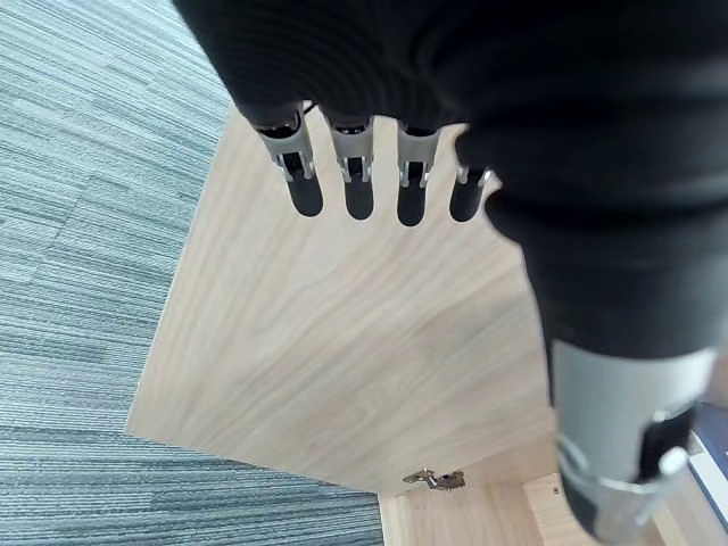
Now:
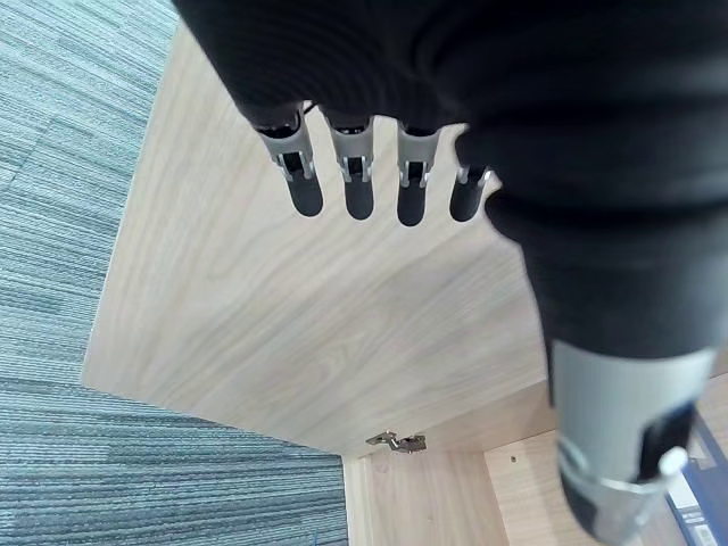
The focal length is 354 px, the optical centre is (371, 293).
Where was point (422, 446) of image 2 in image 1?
[461, 483]
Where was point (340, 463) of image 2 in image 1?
[376, 501]
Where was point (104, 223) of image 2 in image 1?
[142, 271]
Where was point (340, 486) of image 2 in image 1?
[378, 525]
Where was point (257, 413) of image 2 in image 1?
[294, 455]
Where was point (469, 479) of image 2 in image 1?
[509, 514]
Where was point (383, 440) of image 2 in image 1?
[421, 478]
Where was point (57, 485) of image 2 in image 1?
[104, 535]
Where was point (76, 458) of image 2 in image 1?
[122, 507]
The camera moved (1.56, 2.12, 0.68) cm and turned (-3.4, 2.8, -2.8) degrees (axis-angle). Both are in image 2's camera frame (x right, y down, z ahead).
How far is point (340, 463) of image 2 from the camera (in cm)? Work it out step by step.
Same point in image 1: (376, 501)
Lens distortion: small
With the camera's turn undone = (376, 501) rotated by (3.4, -2.8, 2.8) degrees = (349, 473)
Shift in y = 473 − 463 = 10 px
Pixels from centre = 473 − 293 = 180 px
Depth = (focal length × move down − pixels from centre × move ahead) ÷ shift = (354 × 2.12 − 180 × 0.68) ÷ 10 = (750.48 − 122.4) ÷ 10 = 628.08 ÷ 10 = 62.8 cm
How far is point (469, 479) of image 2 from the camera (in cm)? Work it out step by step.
Same point in image 1: (509, 514)
Lens distortion: small
With the camera's turn undone = (509, 514) rotated by (3.4, -2.8, 2.8) degrees = (475, 488)
Shift in y = 488 − 479 = 9 px, too small to triangulate
Depth by eye ≈ 71.5 cm
